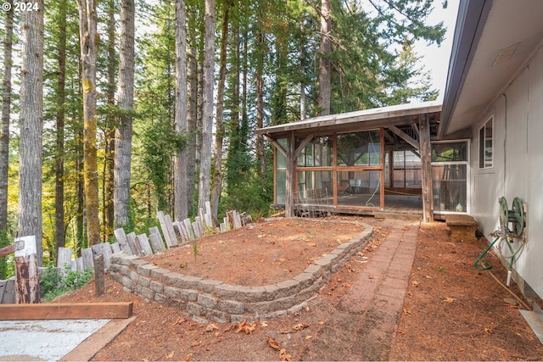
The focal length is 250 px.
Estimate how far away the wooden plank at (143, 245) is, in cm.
414.1
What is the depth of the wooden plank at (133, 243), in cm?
402.0
